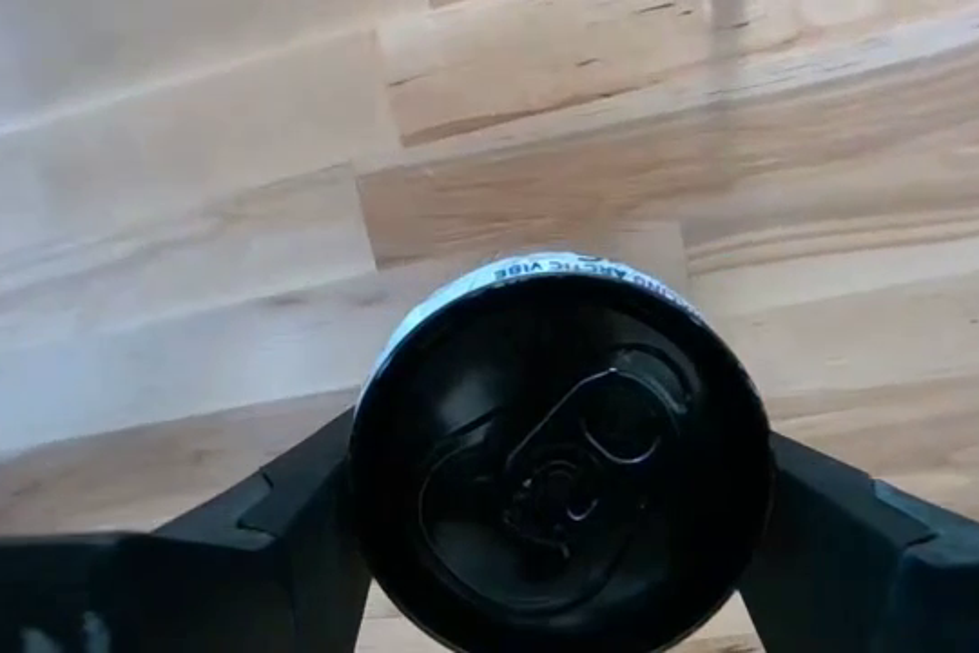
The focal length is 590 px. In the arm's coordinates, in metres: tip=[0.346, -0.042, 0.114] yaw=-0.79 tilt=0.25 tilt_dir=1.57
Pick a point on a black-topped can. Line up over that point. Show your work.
Black-topped can: at (559, 461)
Spot straight below the gripper: (563, 427)
Error right in the image: about 0.001 m
Error up in the image: about 0.004 m
Image right, in the arm's axes = (cos(yaw), sin(yaw)) = (cos(-0.79), sin(-0.79)) = (0.704, -0.710)
Image up, in the arm's axes = (-sin(yaw), cos(yaw)) = (0.710, 0.704)
Move = error right * image right + error up * image up = 0.001 * (0.704, -0.710) + 0.004 * (0.710, 0.704) = (0.004, 0.002) m
Target = tip + move = (0.346, -0.042) + (0.004, 0.002) = (0.350, -0.040) m
Distance to move = sqrt(0.004^2 + 0.002^2) = 0.004 m
Lined up already (within 0.02 m)? 0.004 < 0.02, so yes
